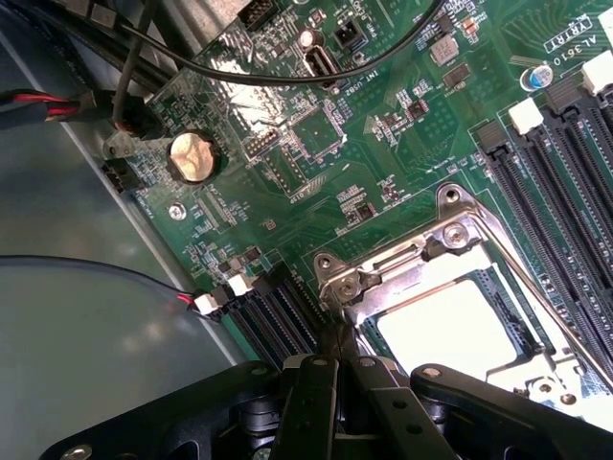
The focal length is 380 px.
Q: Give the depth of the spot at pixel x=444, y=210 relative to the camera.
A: 0.139 metres.
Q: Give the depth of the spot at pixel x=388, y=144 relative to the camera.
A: 0.138 metres.
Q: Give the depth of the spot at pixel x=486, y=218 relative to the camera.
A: 0.135 metres.
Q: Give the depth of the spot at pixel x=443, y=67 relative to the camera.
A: 0.125 metres.
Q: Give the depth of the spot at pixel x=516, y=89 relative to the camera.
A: 0.121 metres.
